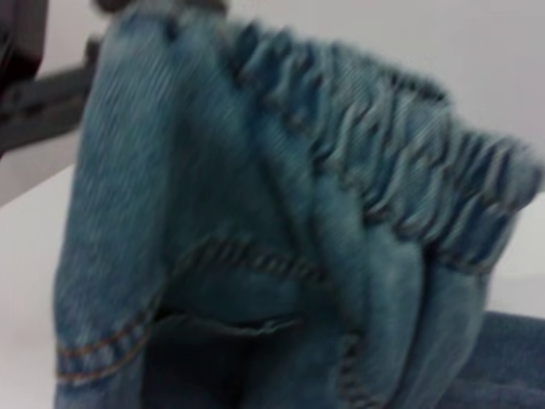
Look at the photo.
Q: How far away does the spot at pixel (x=421, y=47) sit from the point where this was shot?
A) 15.5 inches B) 7.2 inches C) 33.3 inches D) 3.4 inches
A: A
Q: Could you work out the distance between the spot at pixel (x=421, y=47) and the spot at pixel (x=42, y=252)?
A) 16.7 inches B) 35.0 inches C) 7.9 inches D) 3.8 inches
A: A
Q: Range to the spot at pixel (x=484, y=72)?
A) 15.1 inches B) 3.6 inches C) 9.4 inches D) 5.8 inches
A: A
